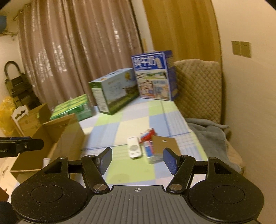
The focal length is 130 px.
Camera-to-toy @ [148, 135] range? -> Looking through the camera, the toy @ [148, 135] is about 44.1 cm away.
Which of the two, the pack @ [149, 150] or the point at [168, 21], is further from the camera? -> From the camera's viewpoint, the farther of the pack @ [149, 150] and the point at [168, 21] is the point at [168, 21].
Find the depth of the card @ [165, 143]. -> Seen from the camera, the card @ [165, 143] lies at a depth of 40.4 cm.
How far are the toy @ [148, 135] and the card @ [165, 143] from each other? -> The toy @ [148, 135] and the card @ [165, 143] sit about 6.8 cm from each other.
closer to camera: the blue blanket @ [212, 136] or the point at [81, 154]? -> Looking at the blue blanket @ [212, 136] and the point at [81, 154], what sits nearer the lens is the point at [81, 154].
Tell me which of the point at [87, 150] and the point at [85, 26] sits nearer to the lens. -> Comparing the point at [87, 150] and the point at [85, 26], the smaller distance from the camera belongs to the point at [87, 150].
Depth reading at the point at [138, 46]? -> Seen from the camera, the point at [138, 46] lies at a depth of 139.2 cm.
